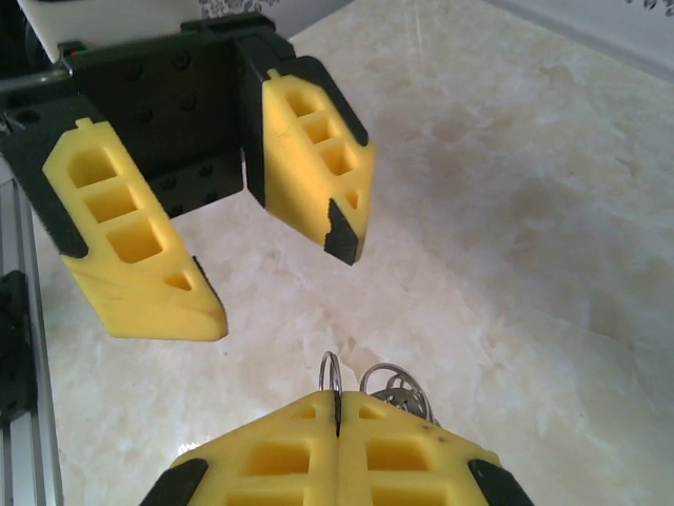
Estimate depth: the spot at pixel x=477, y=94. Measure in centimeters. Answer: 48.7 cm.
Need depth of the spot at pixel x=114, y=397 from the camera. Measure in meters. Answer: 0.390 m.
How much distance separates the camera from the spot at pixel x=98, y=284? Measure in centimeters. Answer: 9.6 cm.
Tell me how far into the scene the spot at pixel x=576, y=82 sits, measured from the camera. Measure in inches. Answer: 18.1 in.
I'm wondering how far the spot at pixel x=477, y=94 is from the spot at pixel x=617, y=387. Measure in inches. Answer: 13.7 in.
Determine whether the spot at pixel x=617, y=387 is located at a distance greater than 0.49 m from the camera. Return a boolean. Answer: False
